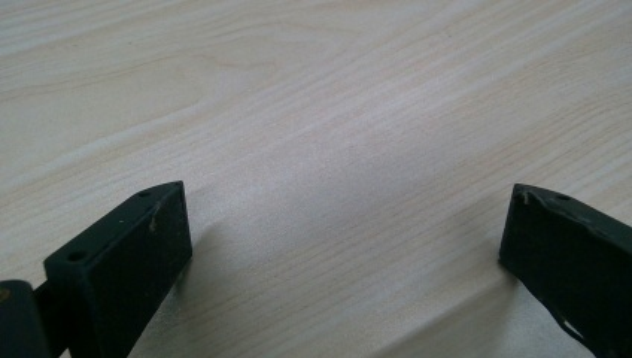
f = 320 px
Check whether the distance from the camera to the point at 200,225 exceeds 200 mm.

No

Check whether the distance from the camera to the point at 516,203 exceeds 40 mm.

Yes

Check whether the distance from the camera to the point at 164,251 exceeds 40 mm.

Yes

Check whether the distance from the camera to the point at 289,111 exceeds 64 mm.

Yes

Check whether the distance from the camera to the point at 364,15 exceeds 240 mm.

No

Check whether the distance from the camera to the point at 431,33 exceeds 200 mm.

No

